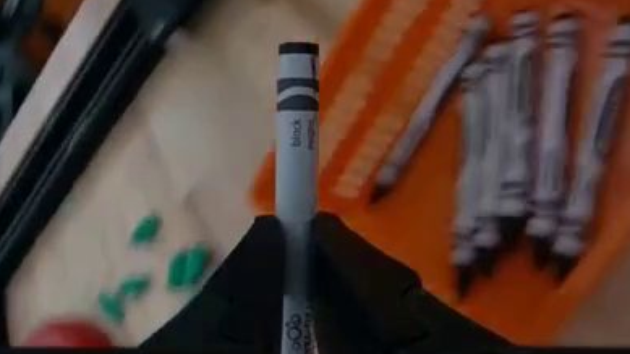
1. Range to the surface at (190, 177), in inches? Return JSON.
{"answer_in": 12.8}
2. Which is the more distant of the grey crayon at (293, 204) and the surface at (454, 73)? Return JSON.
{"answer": "surface at (454, 73)"}
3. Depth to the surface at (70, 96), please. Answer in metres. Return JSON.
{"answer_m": 0.426}
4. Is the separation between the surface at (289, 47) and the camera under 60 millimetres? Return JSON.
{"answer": false}
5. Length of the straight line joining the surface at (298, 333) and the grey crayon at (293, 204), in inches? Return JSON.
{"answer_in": 1.0}
